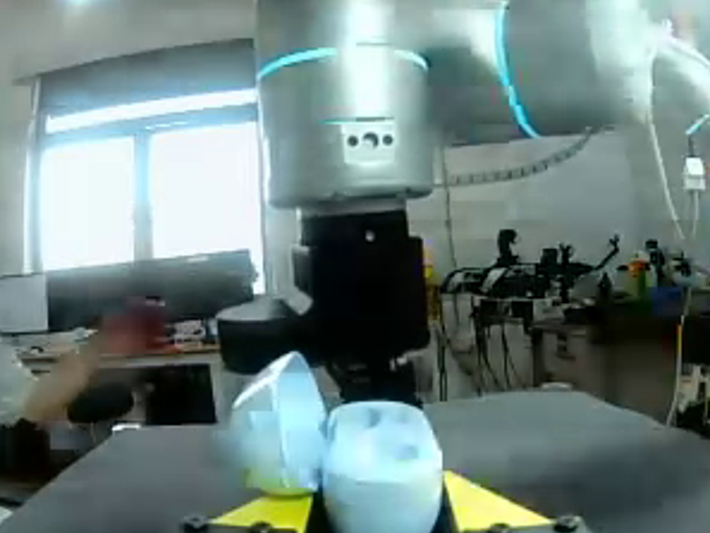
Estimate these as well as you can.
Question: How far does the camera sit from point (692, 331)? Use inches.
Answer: roughly 61.1 in

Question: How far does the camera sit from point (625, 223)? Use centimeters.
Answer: roughly 278.1 cm

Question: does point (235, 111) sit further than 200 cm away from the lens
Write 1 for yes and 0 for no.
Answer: 1

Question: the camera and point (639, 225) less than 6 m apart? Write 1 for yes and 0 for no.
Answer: 1

